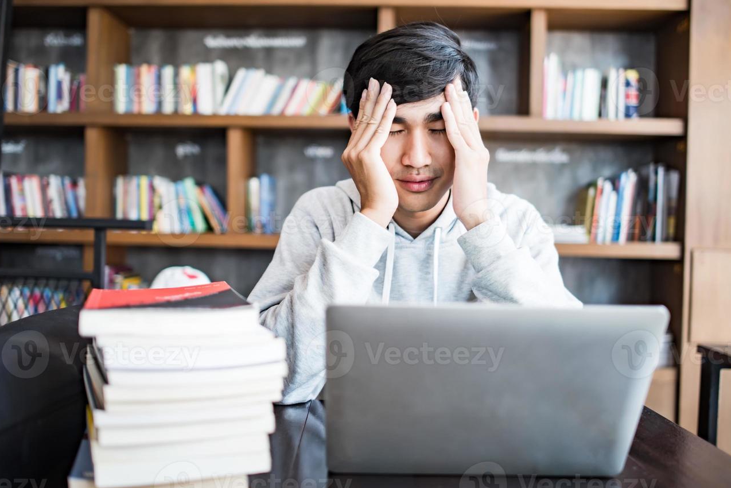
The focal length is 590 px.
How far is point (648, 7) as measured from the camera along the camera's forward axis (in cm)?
239

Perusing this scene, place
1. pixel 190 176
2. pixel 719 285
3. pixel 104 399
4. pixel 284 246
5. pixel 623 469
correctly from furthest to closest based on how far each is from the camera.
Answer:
pixel 190 176 > pixel 719 285 > pixel 284 246 > pixel 623 469 > pixel 104 399

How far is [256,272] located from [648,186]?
1805 millimetres

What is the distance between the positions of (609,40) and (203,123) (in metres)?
1.89

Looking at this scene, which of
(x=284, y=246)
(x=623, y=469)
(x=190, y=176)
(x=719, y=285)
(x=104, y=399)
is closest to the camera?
(x=104, y=399)

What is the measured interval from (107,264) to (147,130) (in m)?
0.66

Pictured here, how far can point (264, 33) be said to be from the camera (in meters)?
2.82

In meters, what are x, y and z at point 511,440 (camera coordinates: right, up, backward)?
(0.15, -0.20, -0.62)

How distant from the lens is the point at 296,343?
3.30 feet

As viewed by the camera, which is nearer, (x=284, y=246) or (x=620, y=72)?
(x=284, y=246)

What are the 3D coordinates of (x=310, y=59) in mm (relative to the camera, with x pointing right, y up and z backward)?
(-262, 875, -2806)

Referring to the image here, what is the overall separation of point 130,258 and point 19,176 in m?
0.60

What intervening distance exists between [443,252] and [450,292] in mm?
90

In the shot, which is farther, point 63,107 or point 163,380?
point 63,107

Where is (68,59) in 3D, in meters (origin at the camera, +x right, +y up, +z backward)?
(-1.43, 0.89, -2.87)

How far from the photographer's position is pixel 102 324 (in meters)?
0.56

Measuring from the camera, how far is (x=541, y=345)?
0.58 meters

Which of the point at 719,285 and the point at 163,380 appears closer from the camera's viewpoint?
the point at 163,380

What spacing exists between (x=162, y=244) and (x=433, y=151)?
64.4 inches

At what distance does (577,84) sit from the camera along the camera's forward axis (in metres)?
2.53

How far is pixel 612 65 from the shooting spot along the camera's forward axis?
276 cm

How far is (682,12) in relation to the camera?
243 centimetres

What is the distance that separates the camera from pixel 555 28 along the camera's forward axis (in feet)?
9.00
